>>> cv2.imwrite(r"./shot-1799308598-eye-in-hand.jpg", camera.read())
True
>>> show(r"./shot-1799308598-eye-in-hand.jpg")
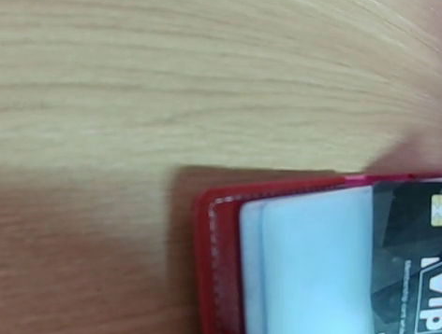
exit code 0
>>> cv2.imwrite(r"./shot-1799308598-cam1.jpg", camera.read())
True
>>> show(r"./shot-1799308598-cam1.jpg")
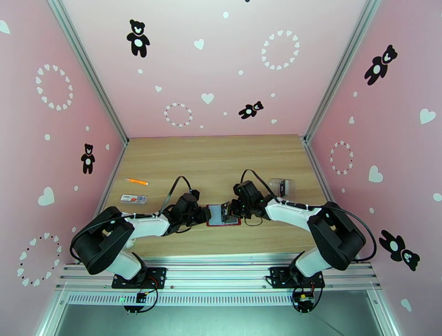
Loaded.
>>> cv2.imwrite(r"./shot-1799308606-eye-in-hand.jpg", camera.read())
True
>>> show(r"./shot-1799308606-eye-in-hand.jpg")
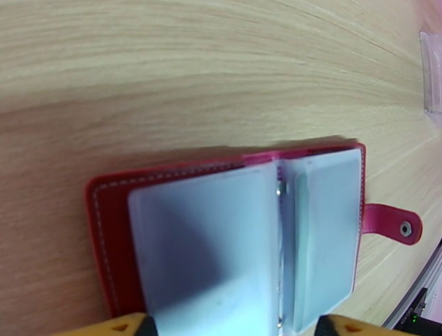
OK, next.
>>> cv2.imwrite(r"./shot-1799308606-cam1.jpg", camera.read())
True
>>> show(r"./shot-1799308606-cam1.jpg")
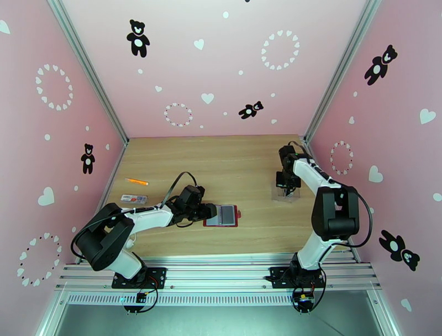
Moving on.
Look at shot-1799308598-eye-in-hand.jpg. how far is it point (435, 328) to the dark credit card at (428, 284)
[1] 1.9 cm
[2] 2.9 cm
1
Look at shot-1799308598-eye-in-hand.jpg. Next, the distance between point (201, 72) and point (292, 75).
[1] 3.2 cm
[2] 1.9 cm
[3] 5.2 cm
1
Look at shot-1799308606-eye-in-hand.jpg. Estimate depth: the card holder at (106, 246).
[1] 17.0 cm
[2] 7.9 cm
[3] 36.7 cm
2
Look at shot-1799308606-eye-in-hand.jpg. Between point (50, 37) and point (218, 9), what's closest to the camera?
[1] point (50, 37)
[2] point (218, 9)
1
